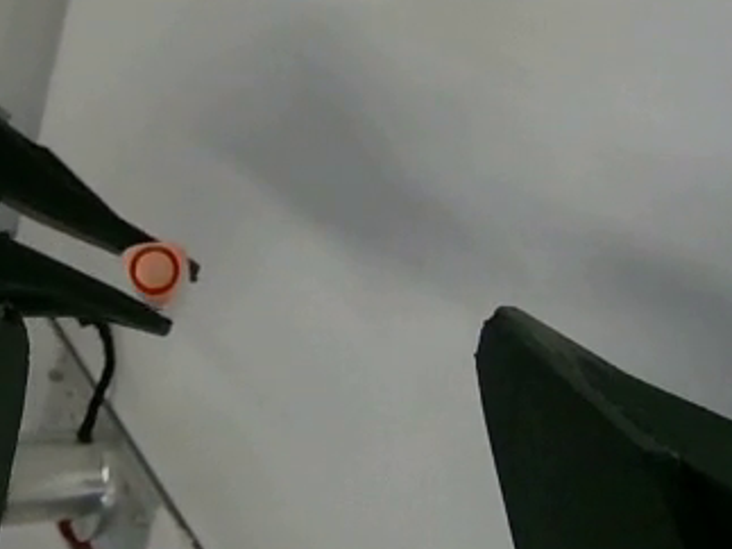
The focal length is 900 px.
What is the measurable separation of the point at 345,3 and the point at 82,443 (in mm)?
395

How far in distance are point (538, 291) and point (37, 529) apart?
1.849 feet

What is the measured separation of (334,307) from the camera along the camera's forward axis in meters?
0.47

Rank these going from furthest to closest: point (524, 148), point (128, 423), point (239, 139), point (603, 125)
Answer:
point (128, 423) → point (239, 139) → point (524, 148) → point (603, 125)

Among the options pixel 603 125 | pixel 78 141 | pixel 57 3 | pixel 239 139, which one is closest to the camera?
pixel 603 125

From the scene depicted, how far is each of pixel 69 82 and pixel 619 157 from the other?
56.5 cm

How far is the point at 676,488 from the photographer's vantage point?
8.5 centimetres

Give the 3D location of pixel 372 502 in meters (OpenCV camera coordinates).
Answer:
(0.002, 0.110, 0.448)

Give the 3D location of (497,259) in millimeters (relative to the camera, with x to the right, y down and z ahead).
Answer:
(56, -7, 393)

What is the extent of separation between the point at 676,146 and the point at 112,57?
49.8 centimetres

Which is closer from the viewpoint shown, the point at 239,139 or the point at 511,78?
the point at 511,78

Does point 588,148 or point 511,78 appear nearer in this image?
point 588,148

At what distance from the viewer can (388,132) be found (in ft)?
1.46

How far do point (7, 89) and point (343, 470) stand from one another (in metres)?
0.60

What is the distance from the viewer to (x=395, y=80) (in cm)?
44.3

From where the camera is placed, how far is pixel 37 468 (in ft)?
2.07

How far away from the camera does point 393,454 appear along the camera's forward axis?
1.440 ft

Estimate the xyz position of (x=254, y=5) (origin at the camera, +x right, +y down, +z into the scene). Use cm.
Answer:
(-6.9, -16.7, 53.9)

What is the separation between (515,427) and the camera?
13.5 cm

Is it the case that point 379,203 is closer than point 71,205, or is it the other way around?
point 71,205

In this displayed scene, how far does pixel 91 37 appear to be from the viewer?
28.64 inches

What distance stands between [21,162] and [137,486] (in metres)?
0.43

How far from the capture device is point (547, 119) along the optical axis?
0.37 meters
